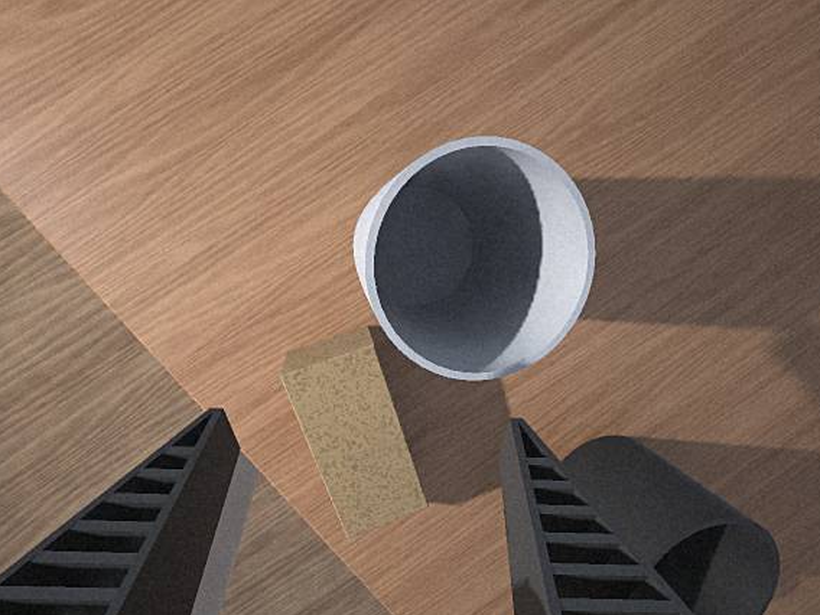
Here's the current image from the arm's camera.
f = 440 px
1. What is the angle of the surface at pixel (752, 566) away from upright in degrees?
0 deg
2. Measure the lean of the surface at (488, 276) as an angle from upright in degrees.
2 deg
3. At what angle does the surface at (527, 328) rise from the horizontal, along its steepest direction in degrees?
90 deg
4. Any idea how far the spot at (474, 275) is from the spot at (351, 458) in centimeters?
12.6 cm
